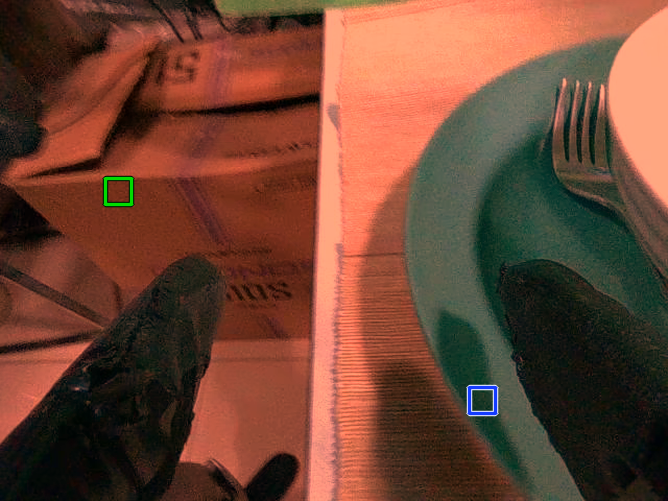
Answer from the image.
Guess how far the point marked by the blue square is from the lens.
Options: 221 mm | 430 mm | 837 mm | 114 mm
114 mm
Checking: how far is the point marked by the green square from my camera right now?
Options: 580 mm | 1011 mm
580 mm
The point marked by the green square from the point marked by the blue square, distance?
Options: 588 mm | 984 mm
588 mm
